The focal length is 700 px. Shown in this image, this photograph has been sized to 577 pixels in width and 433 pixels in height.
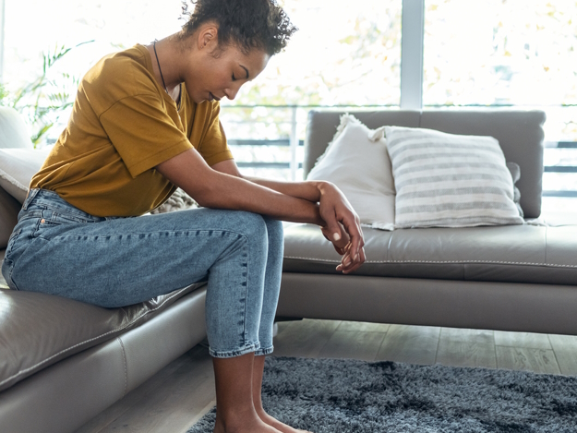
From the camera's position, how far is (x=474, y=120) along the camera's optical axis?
285cm

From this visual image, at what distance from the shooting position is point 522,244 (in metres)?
2.17

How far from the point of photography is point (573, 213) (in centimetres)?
286

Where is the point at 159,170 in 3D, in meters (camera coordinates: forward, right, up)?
(1.39, -0.26, 0.09)

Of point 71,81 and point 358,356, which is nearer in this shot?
point 358,356

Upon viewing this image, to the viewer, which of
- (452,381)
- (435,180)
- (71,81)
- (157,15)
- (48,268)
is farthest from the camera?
(157,15)

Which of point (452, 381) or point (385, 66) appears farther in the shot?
point (385, 66)

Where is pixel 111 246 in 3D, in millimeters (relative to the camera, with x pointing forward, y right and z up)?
(1356, -348, -58)

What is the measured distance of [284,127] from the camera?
14.7 feet

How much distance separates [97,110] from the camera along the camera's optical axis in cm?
138

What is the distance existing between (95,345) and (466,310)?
1.19 m

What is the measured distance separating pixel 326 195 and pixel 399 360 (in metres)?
0.98

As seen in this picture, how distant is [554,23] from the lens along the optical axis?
4.19 meters

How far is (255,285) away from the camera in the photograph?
139 cm

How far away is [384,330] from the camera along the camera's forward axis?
107 inches

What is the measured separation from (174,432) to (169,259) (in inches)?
20.3

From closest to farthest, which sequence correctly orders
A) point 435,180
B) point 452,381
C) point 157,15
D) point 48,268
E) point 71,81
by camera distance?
point 48,268 → point 452,381 → point 435,180 → point 71,81 → point 157,15

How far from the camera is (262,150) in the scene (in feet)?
14.8

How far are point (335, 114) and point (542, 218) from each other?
3.03ft

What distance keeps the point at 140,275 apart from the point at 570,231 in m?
1.53

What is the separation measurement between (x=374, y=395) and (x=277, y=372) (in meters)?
0.31

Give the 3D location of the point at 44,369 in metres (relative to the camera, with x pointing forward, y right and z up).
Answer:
(1.33, -0.47, -0.30)

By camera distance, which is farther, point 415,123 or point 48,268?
point 415,123
